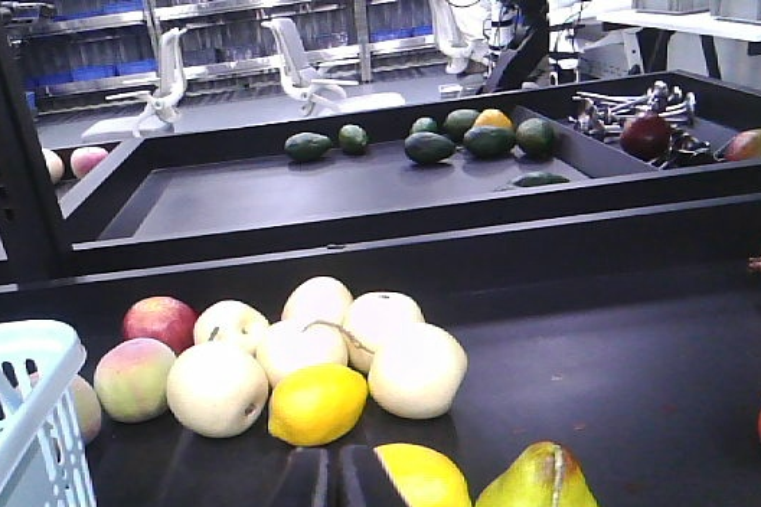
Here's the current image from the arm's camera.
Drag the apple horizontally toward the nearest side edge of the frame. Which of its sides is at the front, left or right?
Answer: Left
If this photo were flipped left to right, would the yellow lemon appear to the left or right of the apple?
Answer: Left
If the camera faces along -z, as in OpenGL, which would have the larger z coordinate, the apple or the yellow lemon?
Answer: The apple
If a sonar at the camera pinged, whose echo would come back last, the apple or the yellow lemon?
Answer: The yellow lemon
